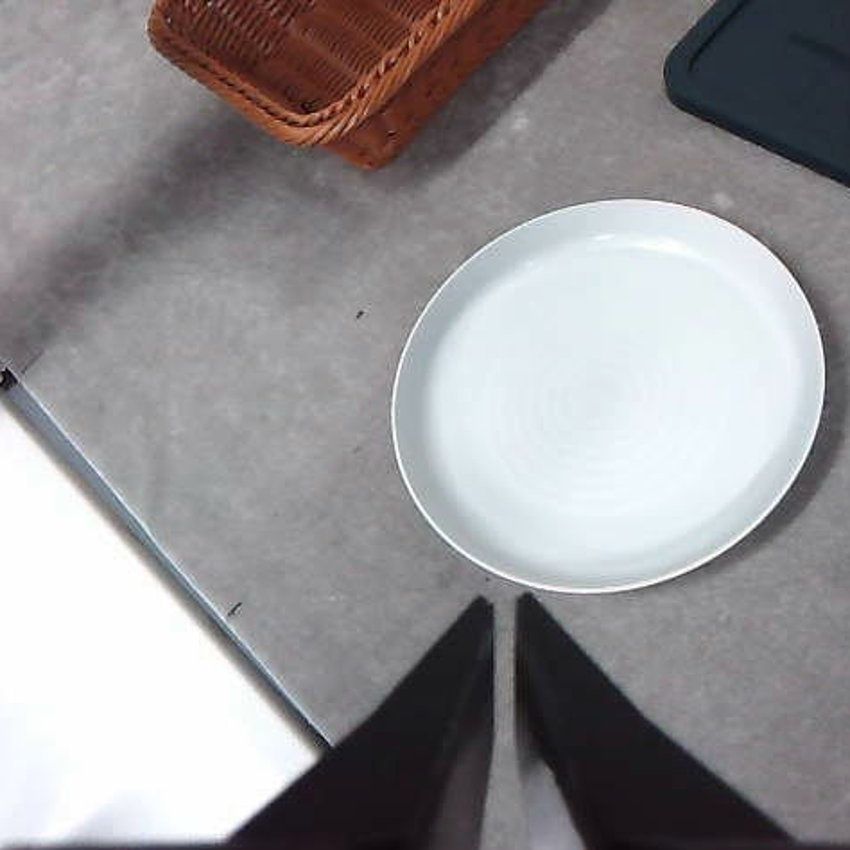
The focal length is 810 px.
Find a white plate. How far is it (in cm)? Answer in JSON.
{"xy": [612, 377], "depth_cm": 35.9}
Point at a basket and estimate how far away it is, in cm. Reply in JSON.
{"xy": [289, 61], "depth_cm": 50.9}
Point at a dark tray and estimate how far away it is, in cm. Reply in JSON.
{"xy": [802, 76], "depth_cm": 39.3}
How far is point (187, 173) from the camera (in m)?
0.51
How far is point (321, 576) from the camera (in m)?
0.37
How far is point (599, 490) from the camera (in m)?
0.34
